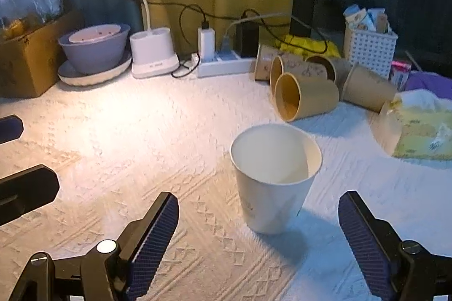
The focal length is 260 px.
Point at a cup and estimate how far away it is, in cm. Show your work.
Position in the image: (277, 161)
Opposite edges: (269, 124), (289, 220)
Span in pixels = √((289 − 269)² + (220 − 124)²) = 98 px
Real span ≈ 8.4 cm
Depth = focal length × real span / span in pixels = 260 × 8.4 / 98 = 22.3 cm
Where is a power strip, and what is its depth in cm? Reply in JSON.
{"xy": [225, 65], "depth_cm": 49.9}
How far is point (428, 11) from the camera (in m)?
0.637
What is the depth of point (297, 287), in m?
0.178
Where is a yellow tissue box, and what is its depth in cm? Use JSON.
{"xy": [415, 133], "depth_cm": 29.0}
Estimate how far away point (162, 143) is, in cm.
32.1
